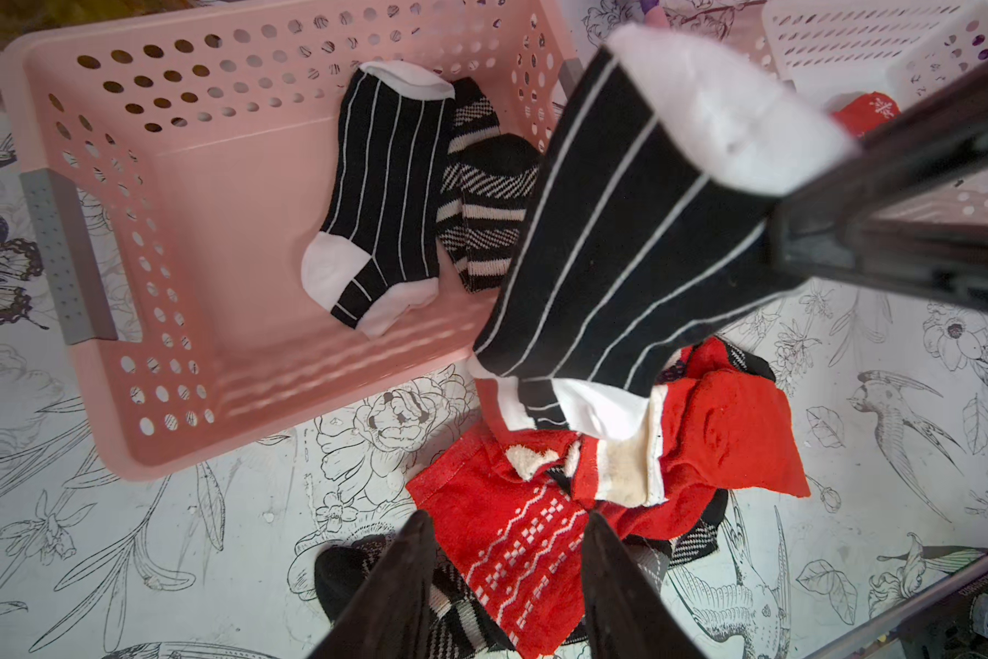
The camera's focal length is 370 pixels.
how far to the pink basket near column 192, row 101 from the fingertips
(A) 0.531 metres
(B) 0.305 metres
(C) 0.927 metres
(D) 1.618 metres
B
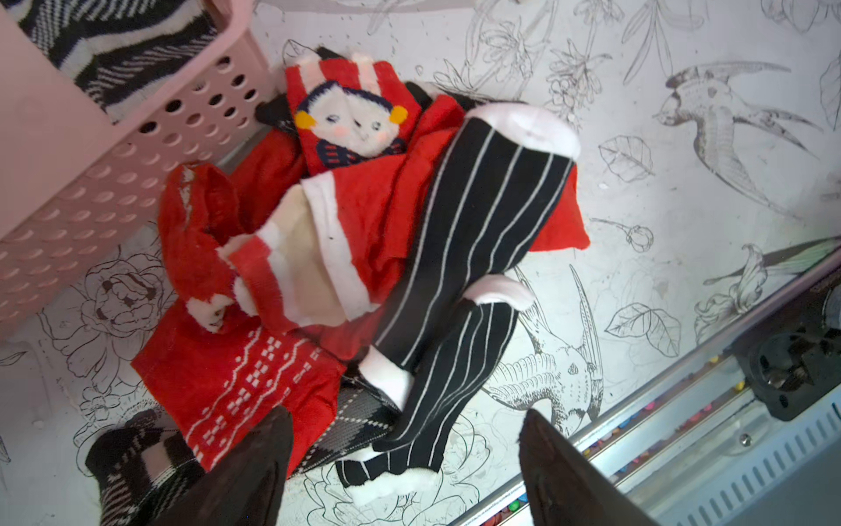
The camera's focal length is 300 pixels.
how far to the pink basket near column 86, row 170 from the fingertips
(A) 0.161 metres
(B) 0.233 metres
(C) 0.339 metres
A
